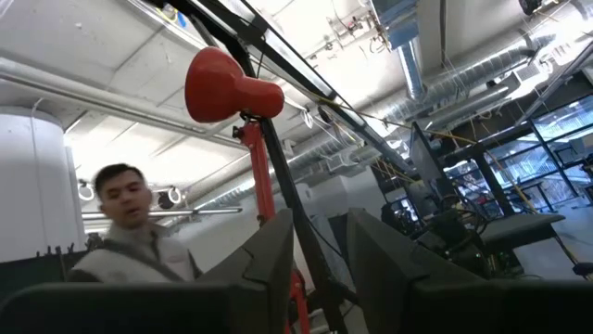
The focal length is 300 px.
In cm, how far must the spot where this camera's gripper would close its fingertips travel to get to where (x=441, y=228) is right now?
61.6

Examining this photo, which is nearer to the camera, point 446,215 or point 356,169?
point 446,215

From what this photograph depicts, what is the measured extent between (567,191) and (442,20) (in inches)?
102.44

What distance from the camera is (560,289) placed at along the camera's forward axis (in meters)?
0.036

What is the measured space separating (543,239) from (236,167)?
11.344 feet

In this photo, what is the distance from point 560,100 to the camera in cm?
382.1

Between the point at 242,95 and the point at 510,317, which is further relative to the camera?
the point at 242,95

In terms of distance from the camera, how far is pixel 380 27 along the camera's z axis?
232.8 cm

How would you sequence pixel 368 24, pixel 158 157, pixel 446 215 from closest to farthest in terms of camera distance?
pixel 446 215 → pixel 368 24 → pixel 158 157

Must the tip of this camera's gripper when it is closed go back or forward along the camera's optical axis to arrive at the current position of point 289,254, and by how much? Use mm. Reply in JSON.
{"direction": "back", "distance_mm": 22}

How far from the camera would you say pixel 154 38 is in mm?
1987

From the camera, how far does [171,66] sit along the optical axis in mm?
2230

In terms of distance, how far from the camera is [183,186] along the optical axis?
400.7cm

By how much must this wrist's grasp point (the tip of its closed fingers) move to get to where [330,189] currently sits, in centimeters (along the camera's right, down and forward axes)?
(46.7, 25.5, 395.5)

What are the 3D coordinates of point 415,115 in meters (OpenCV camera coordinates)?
(1.543, -0.688, 3.835)

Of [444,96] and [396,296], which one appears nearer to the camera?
[396,296]

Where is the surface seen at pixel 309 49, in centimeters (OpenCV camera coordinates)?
(11.9, -100.7, 252.8)

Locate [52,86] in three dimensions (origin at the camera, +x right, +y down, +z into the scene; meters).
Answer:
(-1.485, -0.506, 1.822)

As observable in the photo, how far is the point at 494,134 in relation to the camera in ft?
13.332

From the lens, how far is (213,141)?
3.120m

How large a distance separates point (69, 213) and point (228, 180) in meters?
2.086

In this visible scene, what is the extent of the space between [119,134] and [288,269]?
3065mm

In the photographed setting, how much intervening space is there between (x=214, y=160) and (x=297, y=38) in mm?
1892

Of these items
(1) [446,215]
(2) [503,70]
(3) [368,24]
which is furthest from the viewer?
(2) [503,70]

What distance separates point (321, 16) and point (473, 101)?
255.5 cm

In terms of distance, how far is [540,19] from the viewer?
10.657 feet

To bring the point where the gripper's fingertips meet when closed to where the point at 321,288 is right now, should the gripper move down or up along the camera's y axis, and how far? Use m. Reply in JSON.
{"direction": "down", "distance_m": 0.265}
